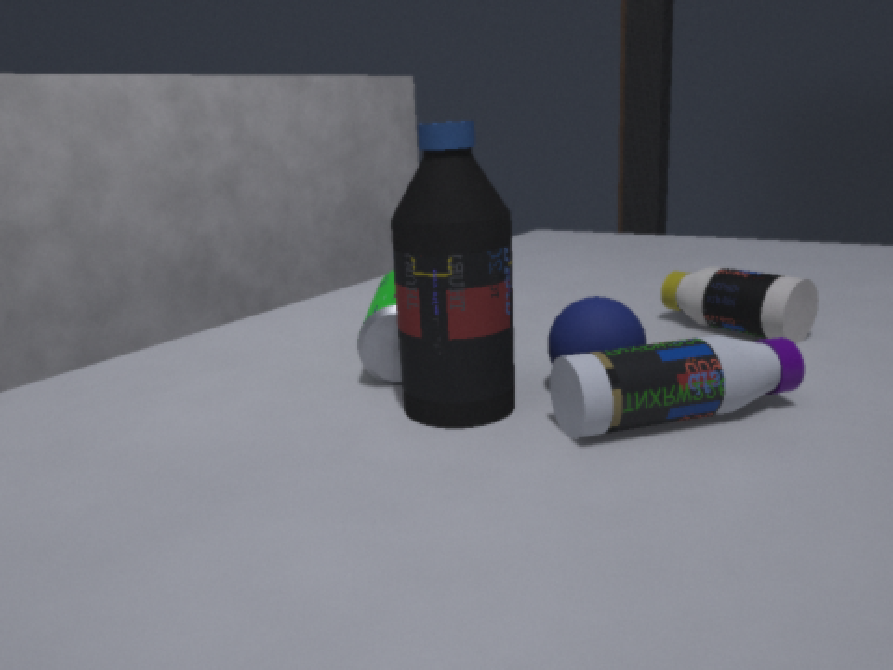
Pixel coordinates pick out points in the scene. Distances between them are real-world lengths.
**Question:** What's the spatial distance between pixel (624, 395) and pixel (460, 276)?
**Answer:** 100 mm

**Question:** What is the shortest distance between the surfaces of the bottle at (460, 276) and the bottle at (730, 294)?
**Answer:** 183 mm

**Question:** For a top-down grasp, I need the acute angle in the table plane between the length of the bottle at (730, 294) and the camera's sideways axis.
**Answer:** 52 deg

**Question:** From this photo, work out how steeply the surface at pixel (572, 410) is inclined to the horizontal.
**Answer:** 90 deg

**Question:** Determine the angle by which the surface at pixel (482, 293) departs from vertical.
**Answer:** 0 deg

